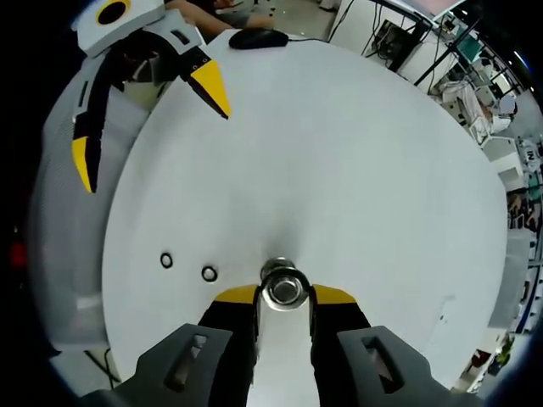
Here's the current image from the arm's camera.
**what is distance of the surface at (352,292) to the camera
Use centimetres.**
Measured from the camera, the surface at (352,292) is 18.1 cm away.

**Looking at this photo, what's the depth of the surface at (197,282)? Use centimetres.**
The surface at (197,282) has a depth from the camera of 17.2 cm.

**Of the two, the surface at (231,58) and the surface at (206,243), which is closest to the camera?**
Weighing the surface at (231,58) against the surface at (206,243) for camera distance, the nearer is the surface at (206,243).

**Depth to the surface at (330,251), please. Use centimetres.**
The z-distance from the camera to the surface at (330,251) is 18.7 cm.

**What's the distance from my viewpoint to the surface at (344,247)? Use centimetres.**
The camera sees the surface at (344,247) at a depth of 18.8 cm.

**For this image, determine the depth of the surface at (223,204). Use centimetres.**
The camera depth at the surface at (223,204) is 18.7 cm.

